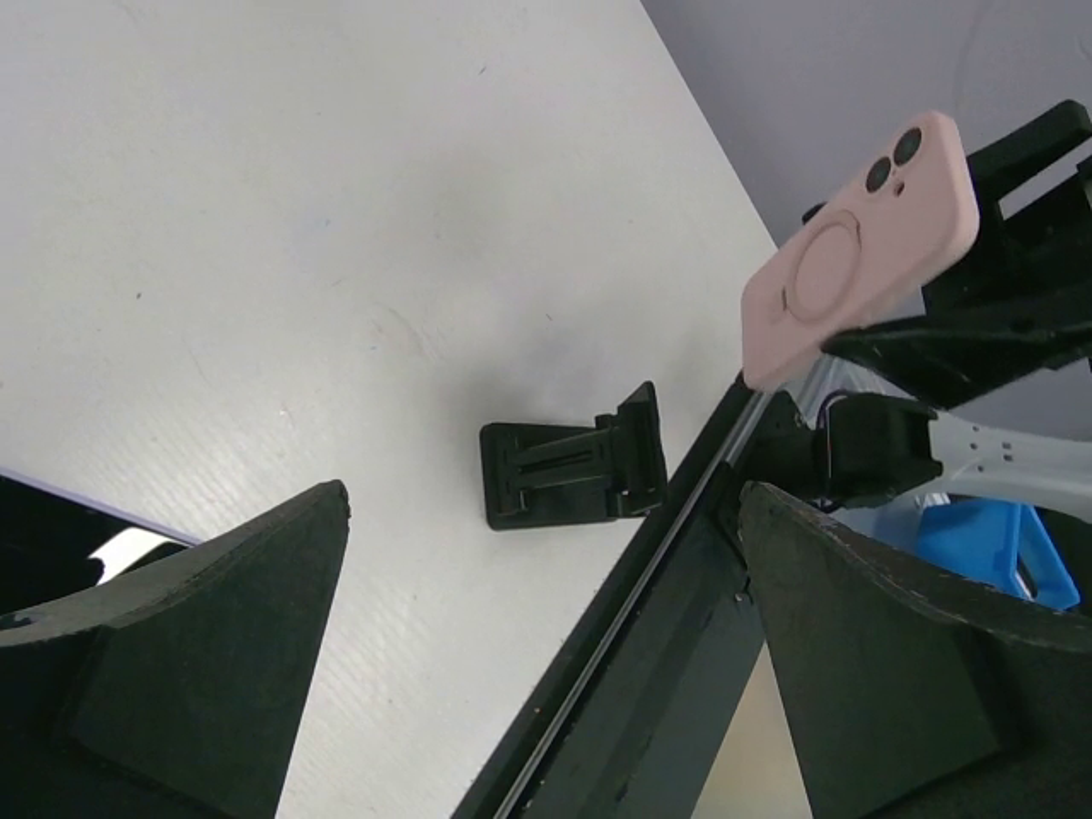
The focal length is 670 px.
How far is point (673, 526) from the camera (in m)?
0.545
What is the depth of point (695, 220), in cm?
66.5
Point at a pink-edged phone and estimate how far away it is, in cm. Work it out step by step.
Pixel: (900, 222)
Edges: (744, 376), (965, 160)
Size in the image = sqrt((965 - 744)^2 + (376 - 160)^2) = 309 px
True size ≈ 14.5 cm
Depth = focal length * true size / size in the image = 670 * 14.5 / 309 = 31.4 cm
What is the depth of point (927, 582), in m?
0.088
